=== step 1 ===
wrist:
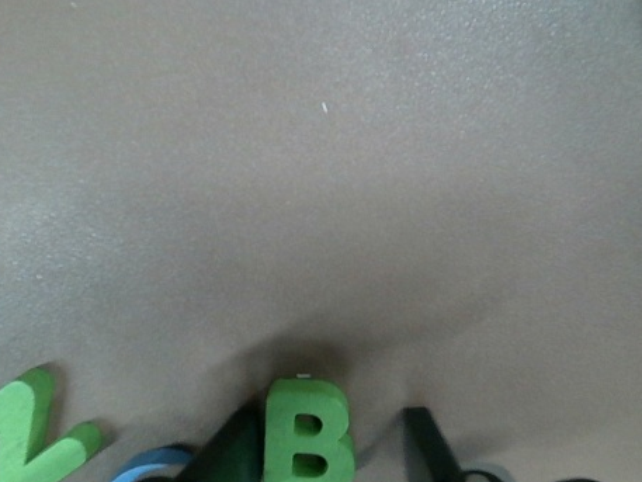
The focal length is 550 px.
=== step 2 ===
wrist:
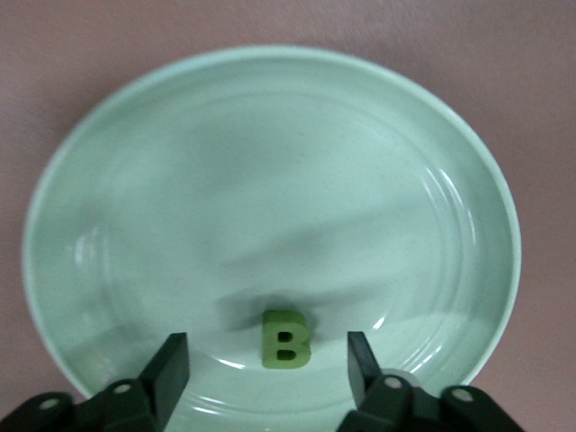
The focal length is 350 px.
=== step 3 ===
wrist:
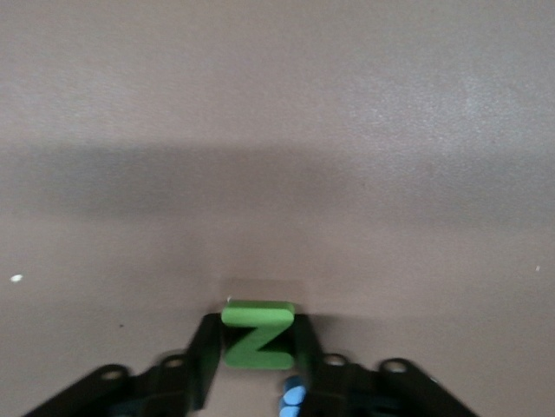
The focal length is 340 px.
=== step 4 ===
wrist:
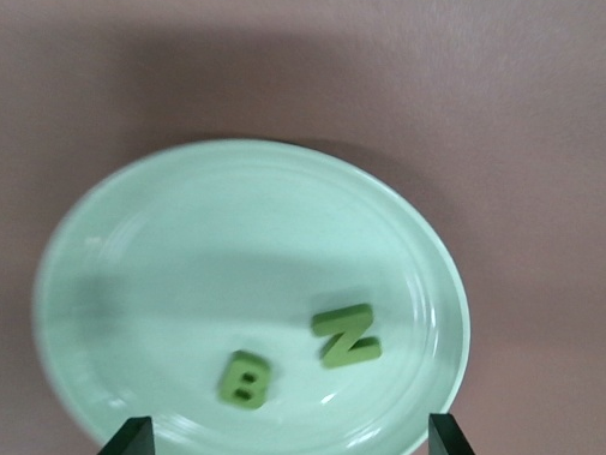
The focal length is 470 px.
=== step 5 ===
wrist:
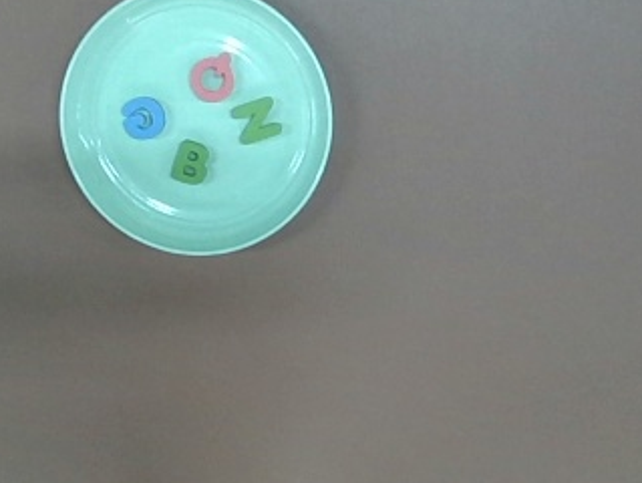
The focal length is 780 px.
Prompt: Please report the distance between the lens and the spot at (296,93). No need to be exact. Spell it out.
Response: Twenty-three inches.

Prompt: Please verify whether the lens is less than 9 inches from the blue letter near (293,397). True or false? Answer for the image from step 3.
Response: True.

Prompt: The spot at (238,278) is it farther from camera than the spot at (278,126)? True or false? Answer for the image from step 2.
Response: True.

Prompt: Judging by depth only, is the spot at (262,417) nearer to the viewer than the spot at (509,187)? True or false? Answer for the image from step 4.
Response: False.

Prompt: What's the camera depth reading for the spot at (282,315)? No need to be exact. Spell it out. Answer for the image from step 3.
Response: Six inches.

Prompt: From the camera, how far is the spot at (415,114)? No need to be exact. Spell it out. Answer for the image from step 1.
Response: Five inches.

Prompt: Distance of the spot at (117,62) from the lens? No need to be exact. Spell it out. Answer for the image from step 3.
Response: Five inches.

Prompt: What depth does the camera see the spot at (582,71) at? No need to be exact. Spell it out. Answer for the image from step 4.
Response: Seven inches.

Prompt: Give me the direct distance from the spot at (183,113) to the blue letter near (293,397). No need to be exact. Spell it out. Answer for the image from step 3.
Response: Five inches.

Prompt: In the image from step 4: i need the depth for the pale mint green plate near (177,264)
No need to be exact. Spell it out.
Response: Nine inches.

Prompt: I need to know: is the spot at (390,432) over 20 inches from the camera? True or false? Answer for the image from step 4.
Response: False.

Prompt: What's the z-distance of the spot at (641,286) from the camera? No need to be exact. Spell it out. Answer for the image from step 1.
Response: Five inches.

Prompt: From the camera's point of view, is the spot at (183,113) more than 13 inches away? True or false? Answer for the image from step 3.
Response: False.

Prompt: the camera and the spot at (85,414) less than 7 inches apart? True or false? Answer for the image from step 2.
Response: True.

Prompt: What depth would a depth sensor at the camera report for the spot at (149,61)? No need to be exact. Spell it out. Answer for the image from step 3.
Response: Five inches.

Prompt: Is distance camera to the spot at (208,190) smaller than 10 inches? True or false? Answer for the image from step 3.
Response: True.

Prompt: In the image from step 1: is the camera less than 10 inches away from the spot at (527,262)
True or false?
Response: True.

